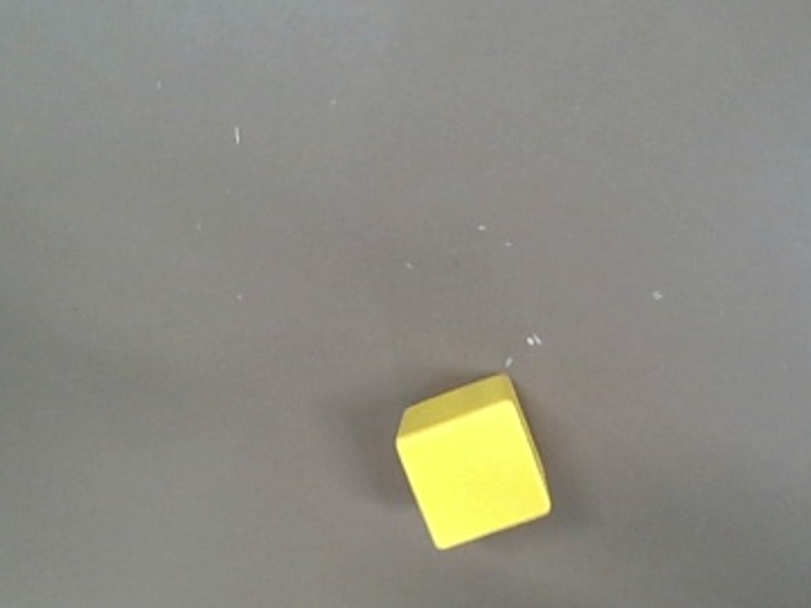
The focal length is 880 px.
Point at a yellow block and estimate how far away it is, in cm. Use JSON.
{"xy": [465, 442], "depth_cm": 33.6}
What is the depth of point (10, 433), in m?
0.401
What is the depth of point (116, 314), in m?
0.389
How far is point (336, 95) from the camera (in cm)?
36.8
